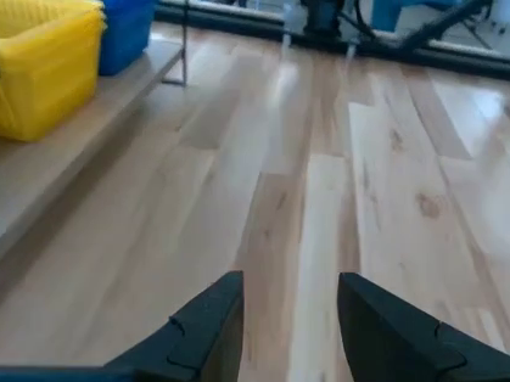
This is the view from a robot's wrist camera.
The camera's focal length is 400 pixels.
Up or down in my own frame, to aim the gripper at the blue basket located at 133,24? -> Move up.
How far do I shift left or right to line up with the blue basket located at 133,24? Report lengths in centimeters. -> 13.0cm left, roughly.
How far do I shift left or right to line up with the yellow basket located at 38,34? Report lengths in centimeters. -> 14.2cm left, roughly.
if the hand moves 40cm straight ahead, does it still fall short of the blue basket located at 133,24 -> Nope
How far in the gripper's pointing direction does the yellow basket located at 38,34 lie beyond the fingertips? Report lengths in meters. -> 0.155m forward.
